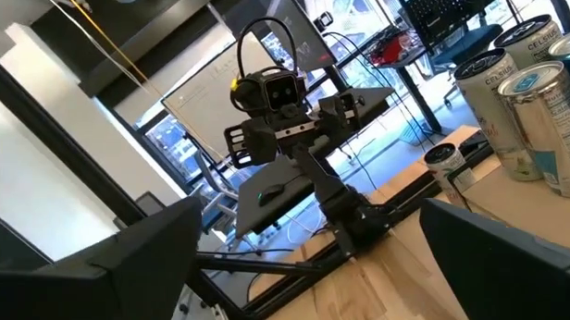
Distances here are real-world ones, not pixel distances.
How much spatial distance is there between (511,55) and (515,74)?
0.035 meters

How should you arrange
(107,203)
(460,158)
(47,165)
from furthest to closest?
1. (47,165)
2. (107,203)
3. (460,158)

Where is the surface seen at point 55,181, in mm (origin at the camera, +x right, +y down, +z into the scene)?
(-2279, 216, 2995)

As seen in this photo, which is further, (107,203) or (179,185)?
(179,185)

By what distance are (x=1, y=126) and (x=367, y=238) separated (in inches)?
143.27

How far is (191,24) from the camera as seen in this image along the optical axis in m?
3.235

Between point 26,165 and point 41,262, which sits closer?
point 41,262

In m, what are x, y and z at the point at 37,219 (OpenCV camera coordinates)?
(-2.108, 0.508, 2.568)

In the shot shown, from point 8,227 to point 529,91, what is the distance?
273.6 centimetres

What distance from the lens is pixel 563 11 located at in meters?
2.477

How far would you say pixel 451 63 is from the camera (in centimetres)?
258.3

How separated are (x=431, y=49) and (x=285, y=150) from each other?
2.136 metres

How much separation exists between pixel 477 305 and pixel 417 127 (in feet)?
10.122

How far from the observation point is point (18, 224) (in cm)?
241.6

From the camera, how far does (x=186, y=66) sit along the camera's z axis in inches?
131.58

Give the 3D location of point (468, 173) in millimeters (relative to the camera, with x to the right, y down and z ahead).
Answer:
(310, 23, 497)

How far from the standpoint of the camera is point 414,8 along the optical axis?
2.007 meters

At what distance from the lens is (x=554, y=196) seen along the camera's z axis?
31.7 centimetres

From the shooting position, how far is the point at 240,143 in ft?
1.334

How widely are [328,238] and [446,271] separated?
2.463 ft

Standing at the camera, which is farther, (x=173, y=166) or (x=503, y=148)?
(x=173, y=166)

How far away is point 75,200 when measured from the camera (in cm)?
304.0

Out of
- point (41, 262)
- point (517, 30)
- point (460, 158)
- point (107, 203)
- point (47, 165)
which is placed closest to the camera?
point (517, 30)
